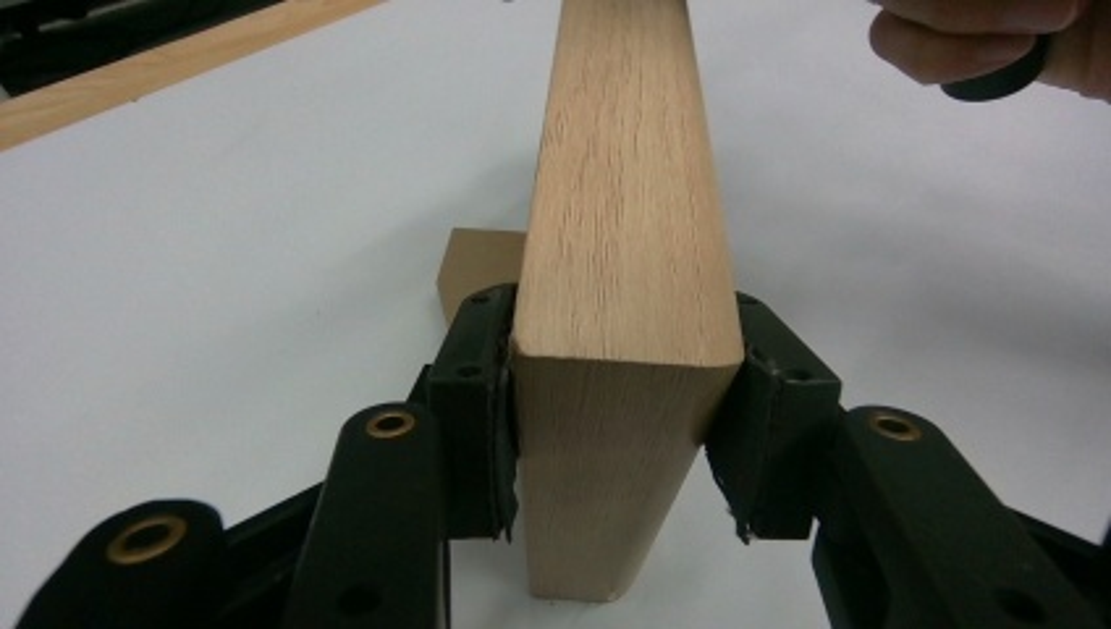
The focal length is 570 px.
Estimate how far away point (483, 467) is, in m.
0.077
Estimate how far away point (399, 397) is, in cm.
20.2
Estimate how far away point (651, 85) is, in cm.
11.4
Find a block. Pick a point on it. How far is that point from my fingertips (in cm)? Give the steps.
Where the fingertips would meet: at (604, 352), depth ≈ 11.4 cm
Block: at (630, 197), depth ≈ 9.1 cm
Ahead = object depth - fingertip depth = 9.1 - 11.4 = -2.3 cm
Right of the fingertips ≈ 0.2 cm
Down from the fingertips ≈ -2.6 cm
Total distance = √(ahead² + right² + down²) = √((-2.3)² + 0.2² + (-2.6)²) = 3.5 cm
